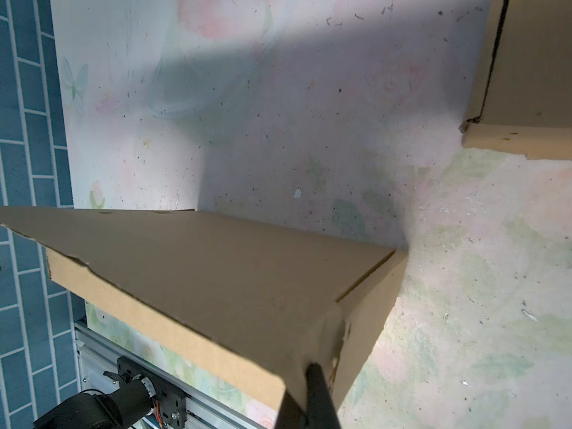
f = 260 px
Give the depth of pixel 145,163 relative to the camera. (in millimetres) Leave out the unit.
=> 452
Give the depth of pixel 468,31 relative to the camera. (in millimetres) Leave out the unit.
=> 204
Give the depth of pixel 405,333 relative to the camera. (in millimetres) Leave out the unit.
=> 244
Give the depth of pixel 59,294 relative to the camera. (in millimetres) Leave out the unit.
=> 647
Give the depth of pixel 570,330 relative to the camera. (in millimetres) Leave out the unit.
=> 178
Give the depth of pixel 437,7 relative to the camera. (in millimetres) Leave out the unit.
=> 215
